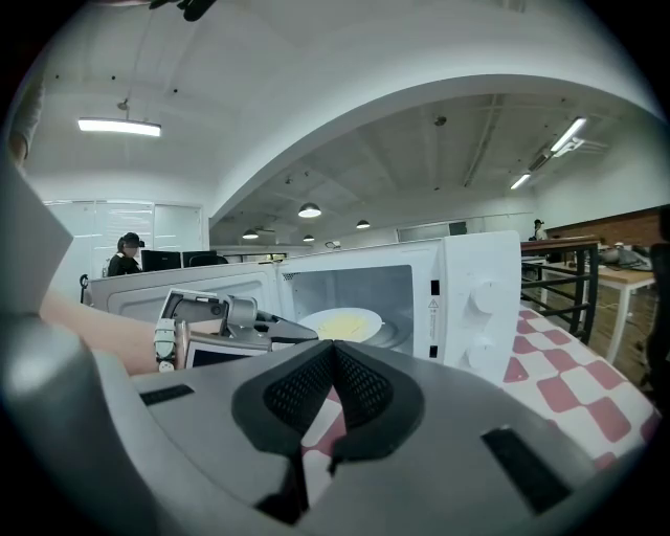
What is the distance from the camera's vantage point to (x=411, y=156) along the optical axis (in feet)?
10.592

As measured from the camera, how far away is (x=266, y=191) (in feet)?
12.786

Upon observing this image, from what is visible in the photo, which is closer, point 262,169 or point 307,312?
point 307,312

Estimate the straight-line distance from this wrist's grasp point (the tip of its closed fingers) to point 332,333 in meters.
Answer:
0.166

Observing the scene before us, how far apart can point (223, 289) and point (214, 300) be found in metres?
0.138

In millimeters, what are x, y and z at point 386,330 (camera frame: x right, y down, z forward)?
(122, 153, 353)

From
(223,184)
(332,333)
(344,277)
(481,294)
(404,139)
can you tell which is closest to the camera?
(481,294)

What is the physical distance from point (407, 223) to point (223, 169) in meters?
5.530

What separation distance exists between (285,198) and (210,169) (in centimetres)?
226.4

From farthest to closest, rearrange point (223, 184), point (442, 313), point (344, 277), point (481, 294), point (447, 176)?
point (447, 176) > point (223, 184) > point (344, 277) > point (442, 313) > point (481, 294)

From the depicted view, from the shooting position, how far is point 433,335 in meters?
0.207

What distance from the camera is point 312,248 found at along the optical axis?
6.395 meters

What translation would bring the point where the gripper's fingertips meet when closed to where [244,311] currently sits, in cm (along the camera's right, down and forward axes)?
(-8.2, -0.9, 3.2)

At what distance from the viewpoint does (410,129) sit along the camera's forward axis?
2.365 meters

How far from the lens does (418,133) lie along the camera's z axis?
244.9 cm

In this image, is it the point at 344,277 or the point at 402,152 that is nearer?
the point at 344,277

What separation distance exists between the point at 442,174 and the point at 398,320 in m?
5.405

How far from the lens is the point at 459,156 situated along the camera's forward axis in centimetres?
292.2

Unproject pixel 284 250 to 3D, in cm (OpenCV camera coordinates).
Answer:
(-206.8, -62.5, 611.6)

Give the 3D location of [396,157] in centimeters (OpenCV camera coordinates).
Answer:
(149.6, -270.5, 332.8)

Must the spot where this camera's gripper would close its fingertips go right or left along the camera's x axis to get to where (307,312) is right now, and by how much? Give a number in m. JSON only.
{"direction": "left", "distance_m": 0.078}

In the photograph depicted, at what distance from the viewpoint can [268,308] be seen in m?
0.332

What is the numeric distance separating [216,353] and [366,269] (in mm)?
478

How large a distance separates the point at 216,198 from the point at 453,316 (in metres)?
3.651

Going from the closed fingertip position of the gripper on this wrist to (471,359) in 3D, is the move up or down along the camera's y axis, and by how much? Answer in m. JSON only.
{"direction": "down", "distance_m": 0.071}

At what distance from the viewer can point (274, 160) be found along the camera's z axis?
4.792 ft

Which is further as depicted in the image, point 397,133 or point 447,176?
point 447,176
